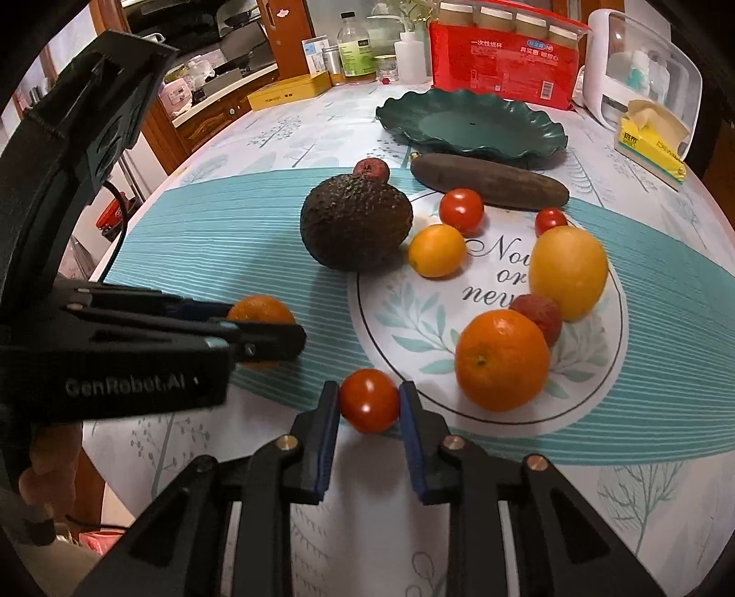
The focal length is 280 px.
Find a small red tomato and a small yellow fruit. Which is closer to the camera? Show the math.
Small red tomato: at (368, 394), depth ≈ 11.0 cm
Small yellow fruit: at (437, 251), depth ≈ 15.3 cm
Comparison: 11.0 < 15.3
Closer to the camera: small red tomato
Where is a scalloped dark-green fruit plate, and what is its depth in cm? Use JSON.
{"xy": [465, 123], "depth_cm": 28.1}
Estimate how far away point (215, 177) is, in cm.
31.6
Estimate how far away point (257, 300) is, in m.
0.136
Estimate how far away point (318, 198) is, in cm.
14.5
